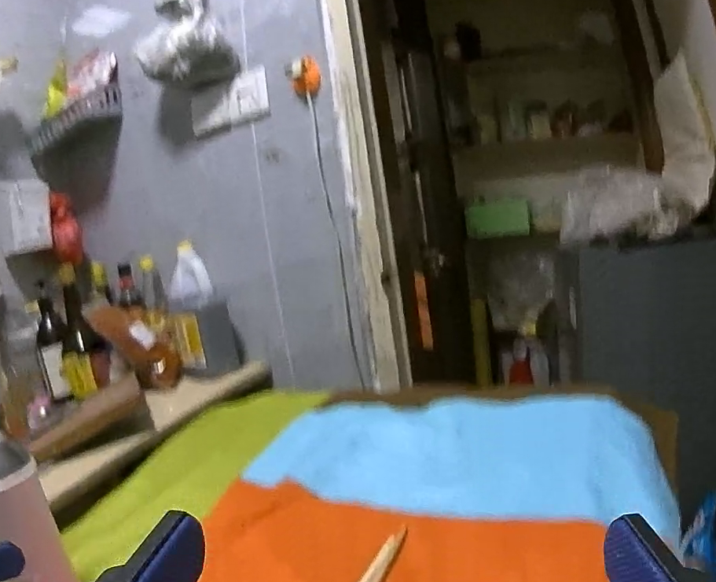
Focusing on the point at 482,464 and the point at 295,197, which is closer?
the point at 482,464

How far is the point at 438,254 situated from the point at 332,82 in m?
0.84

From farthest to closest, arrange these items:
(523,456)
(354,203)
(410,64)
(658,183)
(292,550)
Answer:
(410,64), (658,183), (354,203), (523,456), (292,550)

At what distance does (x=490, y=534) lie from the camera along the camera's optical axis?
0.28 meters

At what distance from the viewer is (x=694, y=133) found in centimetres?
117.3

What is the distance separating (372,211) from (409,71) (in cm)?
90.0

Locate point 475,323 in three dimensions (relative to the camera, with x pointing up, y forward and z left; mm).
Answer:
(-116, 1763, -434)

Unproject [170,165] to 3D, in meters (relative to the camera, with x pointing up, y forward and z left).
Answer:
(0.266, 0.918, 0.381)

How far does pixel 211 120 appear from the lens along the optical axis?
86.2cm

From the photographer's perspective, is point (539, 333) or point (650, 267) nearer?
point (650, 267)

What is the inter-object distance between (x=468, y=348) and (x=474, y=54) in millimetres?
1252

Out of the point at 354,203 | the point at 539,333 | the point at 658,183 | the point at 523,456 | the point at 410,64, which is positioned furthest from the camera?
the point at 539,333

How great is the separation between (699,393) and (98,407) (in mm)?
1248

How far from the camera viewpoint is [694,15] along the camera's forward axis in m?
1.00

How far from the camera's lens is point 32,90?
0.94 meters

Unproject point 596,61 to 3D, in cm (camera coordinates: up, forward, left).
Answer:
(100.8, 169.2, -95.1)

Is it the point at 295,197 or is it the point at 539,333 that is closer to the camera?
the point at 295,197

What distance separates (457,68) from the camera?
1.86 metres

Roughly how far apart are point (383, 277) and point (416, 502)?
20.24 inches

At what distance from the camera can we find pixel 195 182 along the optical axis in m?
0.90

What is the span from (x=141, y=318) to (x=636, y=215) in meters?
1.14

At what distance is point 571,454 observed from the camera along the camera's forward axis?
34.5 centimetres

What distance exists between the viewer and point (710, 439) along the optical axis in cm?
92.6
